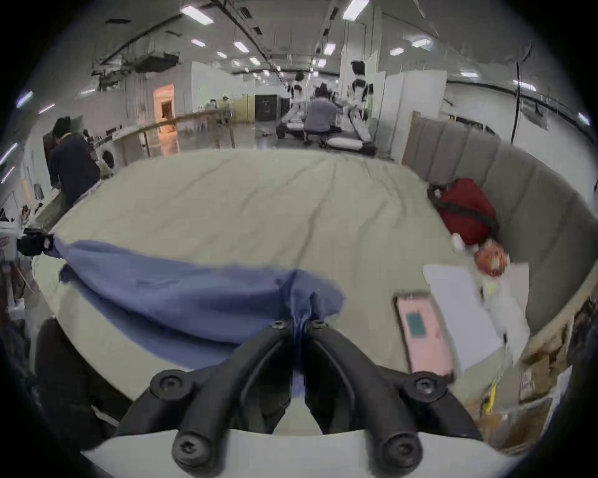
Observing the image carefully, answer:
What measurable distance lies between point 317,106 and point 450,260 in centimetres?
298.2

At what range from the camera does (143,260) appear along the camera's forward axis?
0.829ft

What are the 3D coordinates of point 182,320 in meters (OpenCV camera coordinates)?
(-0.140, 0.097, 0.167)

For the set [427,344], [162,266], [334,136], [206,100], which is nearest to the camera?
[427,344]

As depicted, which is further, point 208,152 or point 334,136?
point 334,136

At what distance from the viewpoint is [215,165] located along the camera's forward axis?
2.247 ft

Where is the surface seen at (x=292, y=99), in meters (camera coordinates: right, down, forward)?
(-0.135, -2.798, 2.806)

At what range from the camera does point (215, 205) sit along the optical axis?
417mm

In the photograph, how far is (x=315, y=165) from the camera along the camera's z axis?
2.340 feet

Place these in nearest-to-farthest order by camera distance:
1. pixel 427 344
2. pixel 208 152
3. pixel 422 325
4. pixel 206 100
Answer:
pixel 427 344, pixel 422 325, pixel 208 152, pixel 206 100

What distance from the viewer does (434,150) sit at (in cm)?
60.3

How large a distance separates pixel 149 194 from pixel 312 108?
2.865 metres

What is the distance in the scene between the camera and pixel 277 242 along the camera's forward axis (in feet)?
1.078

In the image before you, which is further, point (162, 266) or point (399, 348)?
point (162, 266)

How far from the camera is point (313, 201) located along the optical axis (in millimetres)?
455

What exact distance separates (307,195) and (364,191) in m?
0.199

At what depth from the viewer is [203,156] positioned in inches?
32.35

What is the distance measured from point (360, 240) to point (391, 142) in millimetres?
3294

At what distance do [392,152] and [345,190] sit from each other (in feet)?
9.758

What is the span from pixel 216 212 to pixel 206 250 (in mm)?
134

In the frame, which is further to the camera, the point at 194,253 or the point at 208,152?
the point at 208,152

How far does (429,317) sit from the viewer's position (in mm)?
213

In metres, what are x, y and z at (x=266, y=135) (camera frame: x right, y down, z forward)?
(-0.807, -2.541, 3.816)
